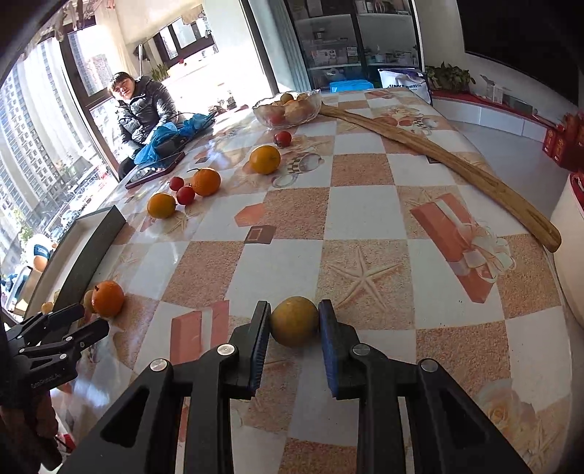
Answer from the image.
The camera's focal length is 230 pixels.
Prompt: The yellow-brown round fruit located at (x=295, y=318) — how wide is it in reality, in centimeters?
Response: Something like 2.3cm.

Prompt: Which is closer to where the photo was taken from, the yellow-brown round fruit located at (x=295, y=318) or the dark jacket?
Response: The yellow-brown round fruit is nearer the lens.

